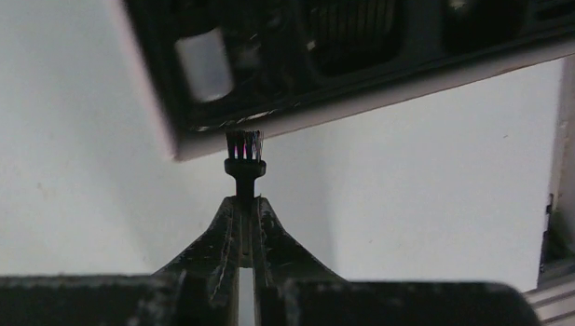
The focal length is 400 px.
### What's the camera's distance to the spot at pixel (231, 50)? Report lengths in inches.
7.2in

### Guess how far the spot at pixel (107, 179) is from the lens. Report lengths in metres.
0.249m

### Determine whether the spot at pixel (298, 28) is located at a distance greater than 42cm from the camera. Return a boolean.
false

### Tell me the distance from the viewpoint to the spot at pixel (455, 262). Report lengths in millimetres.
359mm

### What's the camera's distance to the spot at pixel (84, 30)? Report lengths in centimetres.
21.0cm

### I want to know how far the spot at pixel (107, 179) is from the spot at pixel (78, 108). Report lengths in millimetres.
49mm

